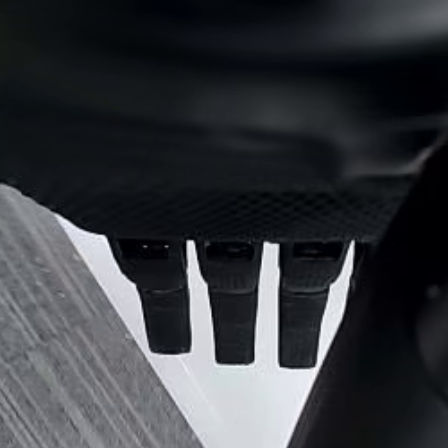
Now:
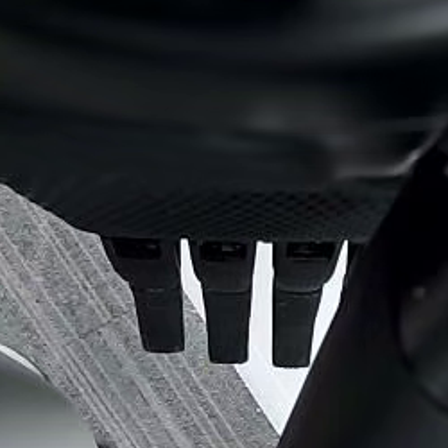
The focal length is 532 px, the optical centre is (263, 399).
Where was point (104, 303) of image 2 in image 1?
[35, 323]
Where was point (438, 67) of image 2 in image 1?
on the gripper
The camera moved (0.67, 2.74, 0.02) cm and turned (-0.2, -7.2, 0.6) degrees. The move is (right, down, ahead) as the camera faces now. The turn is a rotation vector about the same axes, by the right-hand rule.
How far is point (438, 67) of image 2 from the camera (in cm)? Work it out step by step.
Same point in image 1: it moves with the camera, so can't triangulate
Depth by eye ≈ 4.3 cm
